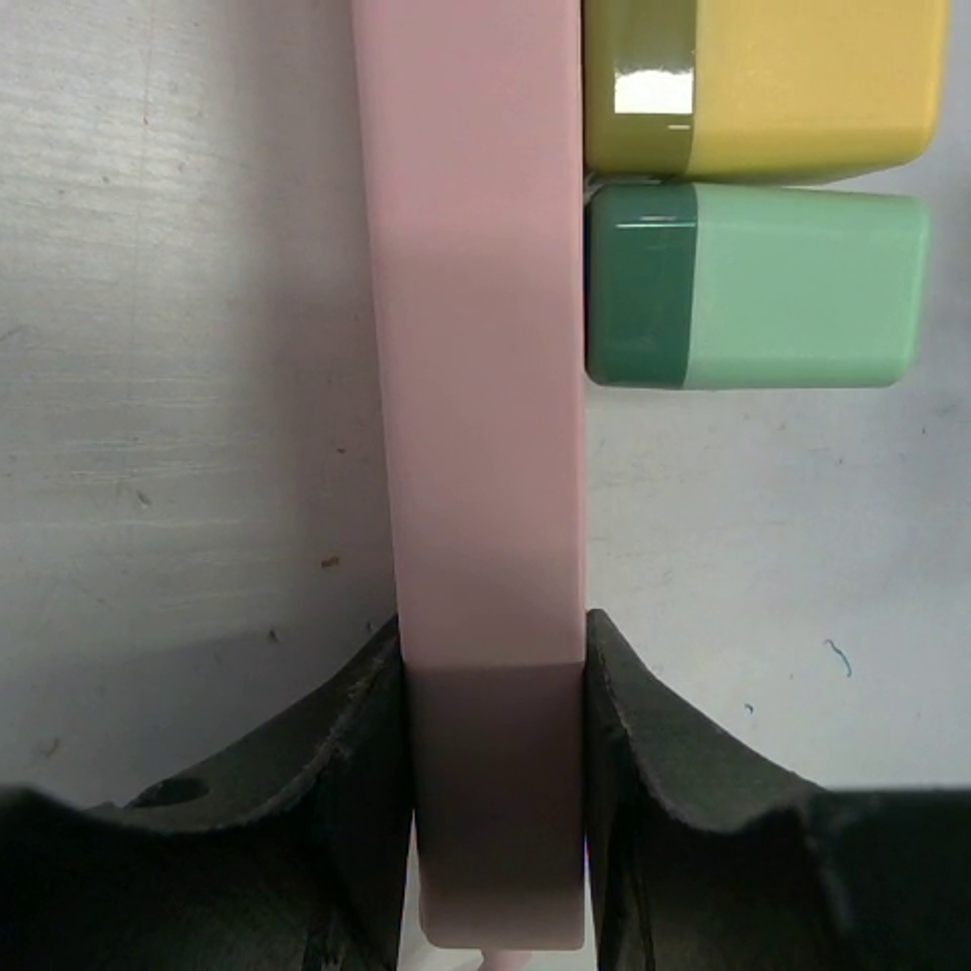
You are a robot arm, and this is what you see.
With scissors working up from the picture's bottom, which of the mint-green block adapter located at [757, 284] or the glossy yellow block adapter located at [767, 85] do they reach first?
the mint-green block adapter
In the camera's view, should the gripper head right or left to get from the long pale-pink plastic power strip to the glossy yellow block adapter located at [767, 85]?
right
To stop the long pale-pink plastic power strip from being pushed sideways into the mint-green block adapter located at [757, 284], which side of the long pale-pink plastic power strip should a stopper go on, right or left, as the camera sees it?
right
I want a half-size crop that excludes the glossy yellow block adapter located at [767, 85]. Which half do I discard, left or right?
right
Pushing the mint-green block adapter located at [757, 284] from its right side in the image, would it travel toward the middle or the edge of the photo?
the middle
